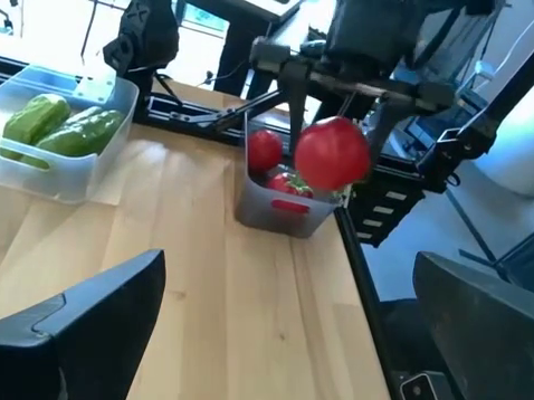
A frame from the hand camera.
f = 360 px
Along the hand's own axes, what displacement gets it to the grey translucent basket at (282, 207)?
Right 2.1 cm, down 11.1 cm and forward 35.4 cm
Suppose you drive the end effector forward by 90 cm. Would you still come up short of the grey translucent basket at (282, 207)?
No
